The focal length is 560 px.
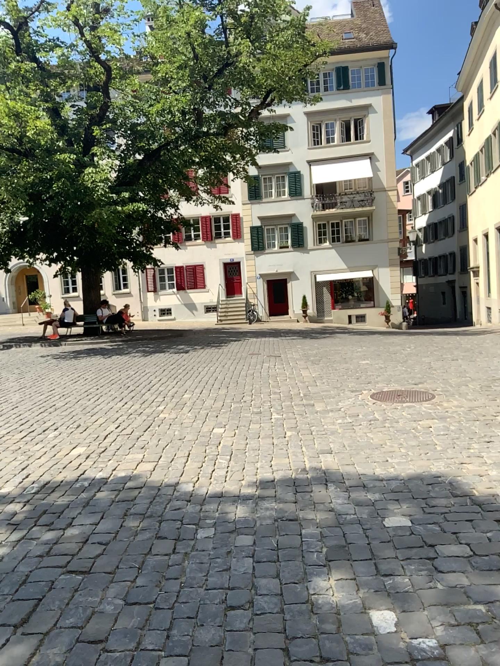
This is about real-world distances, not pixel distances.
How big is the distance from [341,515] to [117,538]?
1.41m

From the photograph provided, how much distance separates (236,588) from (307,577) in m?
0.37

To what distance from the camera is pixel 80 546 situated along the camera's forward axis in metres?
3.35

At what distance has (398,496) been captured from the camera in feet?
12.5

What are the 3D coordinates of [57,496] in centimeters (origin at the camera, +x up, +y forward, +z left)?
(-125, 420, 146)

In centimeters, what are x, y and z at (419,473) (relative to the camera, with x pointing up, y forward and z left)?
(-107, 420, -127)

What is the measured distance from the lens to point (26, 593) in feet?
9.35

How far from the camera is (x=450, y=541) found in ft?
10.3

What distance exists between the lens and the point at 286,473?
4395 mm

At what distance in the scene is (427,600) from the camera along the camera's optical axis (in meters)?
2.62

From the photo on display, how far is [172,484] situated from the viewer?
14.2 ft

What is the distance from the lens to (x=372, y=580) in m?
2.82

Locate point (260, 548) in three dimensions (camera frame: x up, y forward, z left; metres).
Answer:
(-1.25, 3.19, -0.05)

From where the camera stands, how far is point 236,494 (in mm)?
4031

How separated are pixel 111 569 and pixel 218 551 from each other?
0.59 meters
